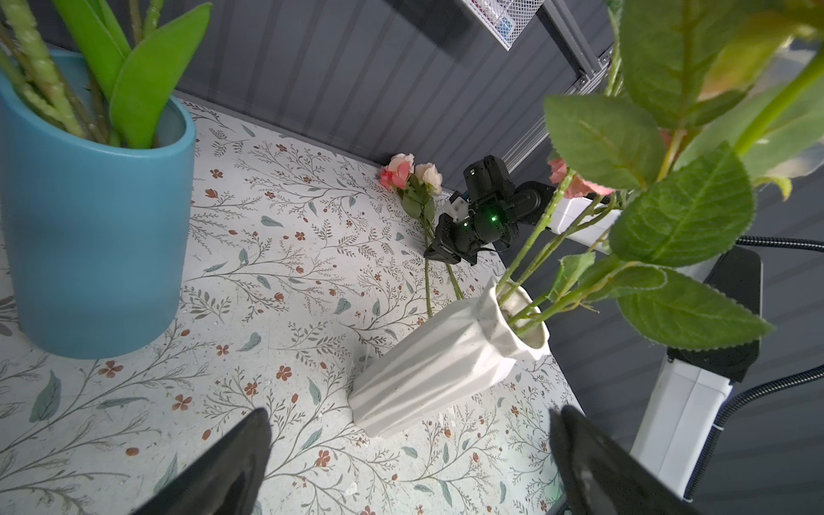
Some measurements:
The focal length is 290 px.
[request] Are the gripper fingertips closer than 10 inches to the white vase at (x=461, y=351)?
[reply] Yes.
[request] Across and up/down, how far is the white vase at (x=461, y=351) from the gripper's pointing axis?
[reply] Right 1.7 inches, down 3.4 inches.
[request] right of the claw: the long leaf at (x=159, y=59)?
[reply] No.
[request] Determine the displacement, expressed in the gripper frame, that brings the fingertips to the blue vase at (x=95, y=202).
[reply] Left 6.4 inches, up 1.8 inches, forward 3.4 inches.
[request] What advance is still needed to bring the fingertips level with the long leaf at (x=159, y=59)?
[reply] 4.3 inches.
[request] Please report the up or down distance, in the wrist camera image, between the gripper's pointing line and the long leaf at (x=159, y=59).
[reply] Up 4.2 inches.
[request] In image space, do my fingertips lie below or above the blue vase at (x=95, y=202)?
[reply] Below.
